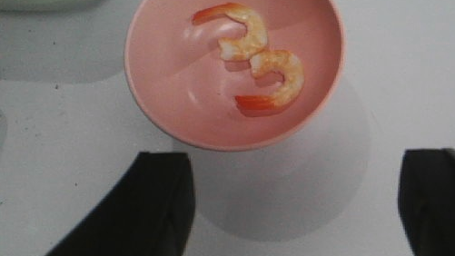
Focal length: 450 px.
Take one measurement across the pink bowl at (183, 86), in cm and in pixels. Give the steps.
True span ≈ 13.2 cm
Edges: (125, 51), (343, 51)
Span in pixels = 343 − 125 = 218 px
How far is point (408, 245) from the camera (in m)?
0.283
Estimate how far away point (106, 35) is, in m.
0.344
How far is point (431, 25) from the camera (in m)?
0.344
